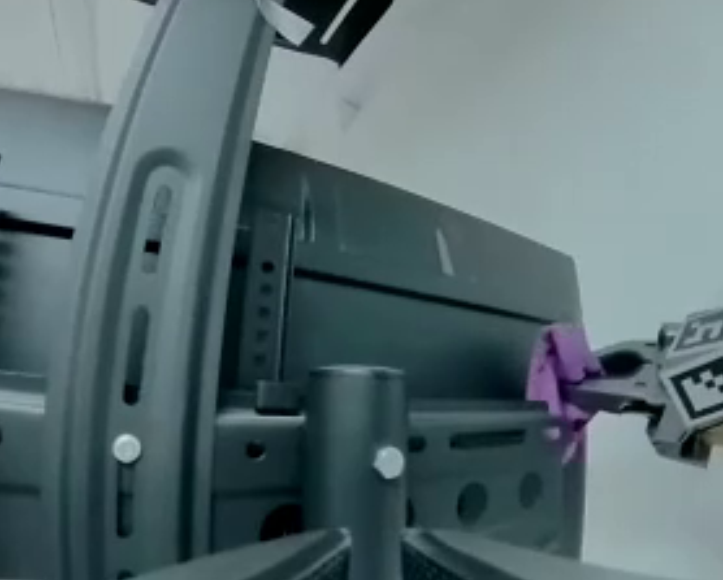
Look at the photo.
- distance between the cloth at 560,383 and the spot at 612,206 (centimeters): 52.2
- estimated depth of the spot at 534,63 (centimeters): 94.7
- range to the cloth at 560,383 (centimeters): 36.6
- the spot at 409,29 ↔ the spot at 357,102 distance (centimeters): 49.8
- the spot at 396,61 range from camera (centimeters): 169.1
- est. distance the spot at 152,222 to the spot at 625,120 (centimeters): 89.0
